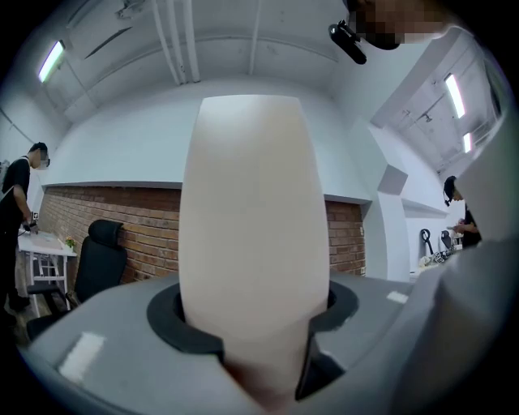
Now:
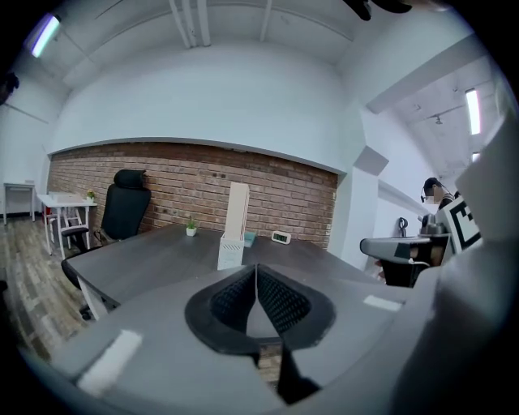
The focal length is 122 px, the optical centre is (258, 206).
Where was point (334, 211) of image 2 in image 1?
[365, 250]
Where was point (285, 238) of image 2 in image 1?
hidden
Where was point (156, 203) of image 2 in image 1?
[136, 266]
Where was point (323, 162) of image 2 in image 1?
[347, 194]
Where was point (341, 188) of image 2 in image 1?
[368, 219]
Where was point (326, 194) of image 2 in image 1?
[353, 232]
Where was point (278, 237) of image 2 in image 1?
hidden
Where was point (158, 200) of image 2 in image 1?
[138, 263]
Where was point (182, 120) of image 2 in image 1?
[164, 159]
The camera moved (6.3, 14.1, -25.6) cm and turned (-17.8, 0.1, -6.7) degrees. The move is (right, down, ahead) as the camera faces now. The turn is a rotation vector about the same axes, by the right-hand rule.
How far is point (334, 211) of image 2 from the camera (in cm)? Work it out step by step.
In image 1: (365, 250)
Lens distortion: too large to triangulate
Depth by eye ≈ 108.7 cm
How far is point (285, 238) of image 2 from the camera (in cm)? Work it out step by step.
In image 1: hidden, so can't triangulate
Depth by eye ≈ 87.1 cm
